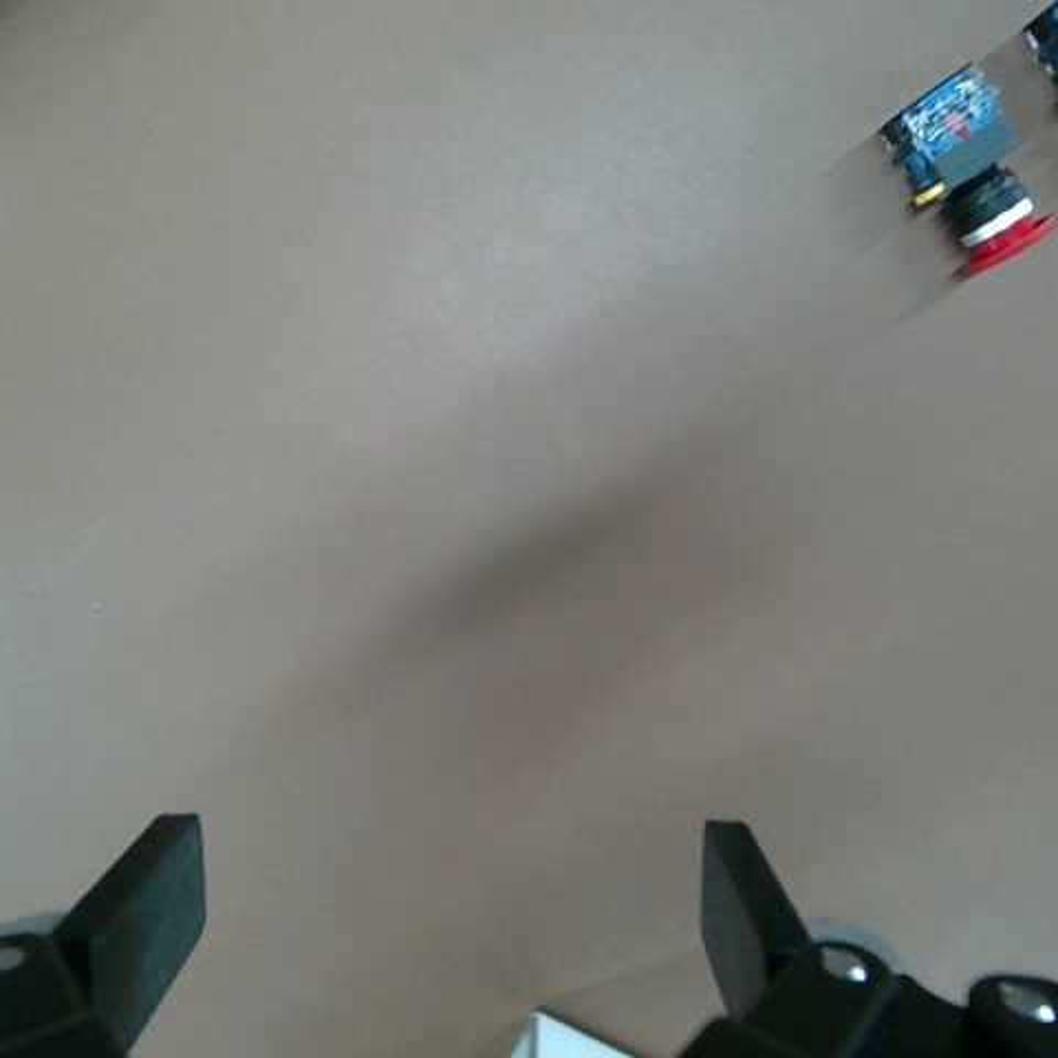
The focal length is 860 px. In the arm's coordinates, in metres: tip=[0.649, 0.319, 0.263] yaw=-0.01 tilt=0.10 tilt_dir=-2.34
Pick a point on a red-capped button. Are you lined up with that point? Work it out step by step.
Red-capped button: at (973, 190)
Going straight down, the gripper lands at: (527, 550)
Error right in the picture ≈ 0.193 m
Error up in the picture ≈ 0.163 m
Picture right, in the arm's axes = (cos(yaw), sin(yaw)) = (cos(-0.01), sin(-0.01)) = (1.000, -0.010)
Picture up, in the arm's axes = (-sin(yaw), cos(yaw)) = (0.010, 1.000)
Move = error right · picture right + error up · picture up = 0.193 · (1.000, -0.010) + 0.163 · (0.010, 1.000) = (0.195, 0.161) m
New position = tip + move = (0.649, 0.319) + (0.195, 0.161) = (0.844, 0.480) m
Length of the move = √(0.195² + 0.161²) = 0.253 m
Lined up (within 0.02 m)? 0.253 ≥ 0.02, so no
